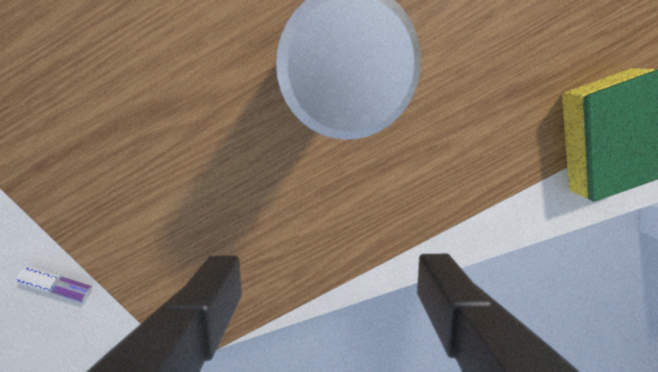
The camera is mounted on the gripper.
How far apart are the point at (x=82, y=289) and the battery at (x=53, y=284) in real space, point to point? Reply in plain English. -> It comes to 0.021 m.
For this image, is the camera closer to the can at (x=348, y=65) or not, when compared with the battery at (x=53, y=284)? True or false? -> True
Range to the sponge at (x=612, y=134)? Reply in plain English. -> Close to 0.254 m.
